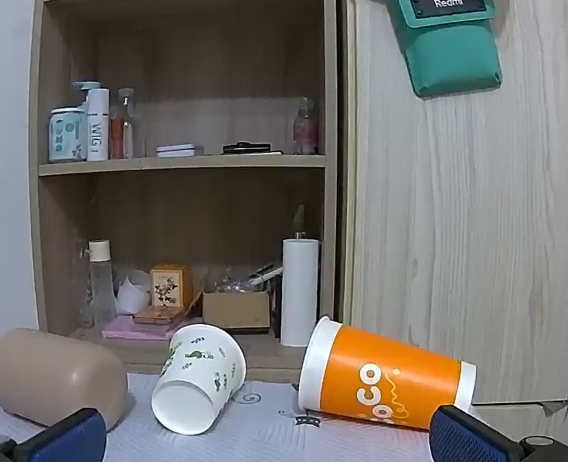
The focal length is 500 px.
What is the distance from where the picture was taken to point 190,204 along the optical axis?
103.1 centimetres

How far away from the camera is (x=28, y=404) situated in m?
0.351

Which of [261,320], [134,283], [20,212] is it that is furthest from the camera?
[20,212]

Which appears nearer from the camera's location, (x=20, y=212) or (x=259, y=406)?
(x=259, y=406)

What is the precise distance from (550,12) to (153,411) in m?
0.763

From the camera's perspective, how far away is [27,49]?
107.9 centimetres

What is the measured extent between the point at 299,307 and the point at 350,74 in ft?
1.260

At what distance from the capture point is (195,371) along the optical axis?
14.80 inches

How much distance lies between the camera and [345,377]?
0.380 m

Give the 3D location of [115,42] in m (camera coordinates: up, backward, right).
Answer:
(0.417, -0.998, -0.354)

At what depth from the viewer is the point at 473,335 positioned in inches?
27.67

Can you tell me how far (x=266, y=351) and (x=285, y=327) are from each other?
5.6 centimetres

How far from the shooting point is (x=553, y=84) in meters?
0.661

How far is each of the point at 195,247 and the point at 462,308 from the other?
0.566 m

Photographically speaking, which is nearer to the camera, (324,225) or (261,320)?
(324,225)

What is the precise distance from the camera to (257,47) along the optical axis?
3.275ft

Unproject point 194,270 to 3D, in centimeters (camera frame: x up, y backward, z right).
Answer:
(-8.2, -104.5, -18.7)

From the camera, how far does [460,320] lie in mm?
701

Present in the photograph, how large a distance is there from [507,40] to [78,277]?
84.6cm

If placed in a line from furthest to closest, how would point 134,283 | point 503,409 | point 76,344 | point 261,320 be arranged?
point 134,283 → point 261,320 → point 503,409 → point 76,344

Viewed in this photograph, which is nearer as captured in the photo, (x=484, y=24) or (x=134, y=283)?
(x=484, y=24)

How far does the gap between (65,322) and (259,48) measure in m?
0.660

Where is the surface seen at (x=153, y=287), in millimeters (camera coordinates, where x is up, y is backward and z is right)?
(-106, -957, -253)
